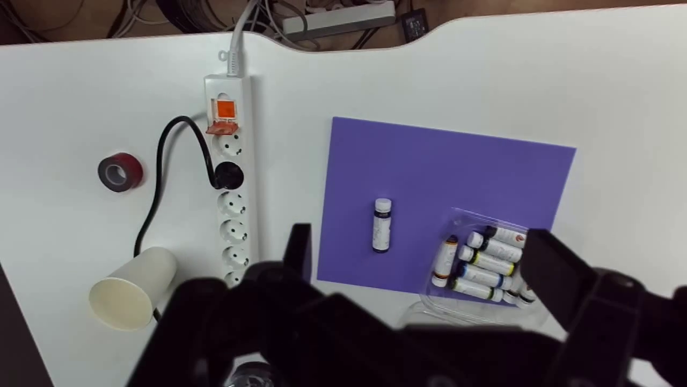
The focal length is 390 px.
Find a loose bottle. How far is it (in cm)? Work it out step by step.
Location: (381, 231)
Opposite edges: (380, 252), (383, 198)
Apparent span = sqrt((383 - 380)^2 + (252 - 198)^2) = 54 px
True span ≈ 8.0 cm
Depth = focal length * true span / apparent span = 390 * 8.0 / 54 = 57.8 cm
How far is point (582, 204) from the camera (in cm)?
54.9
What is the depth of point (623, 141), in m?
0.515
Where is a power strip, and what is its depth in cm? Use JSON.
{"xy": [234, 217], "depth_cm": 55.2}
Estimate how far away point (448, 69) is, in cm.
49.7
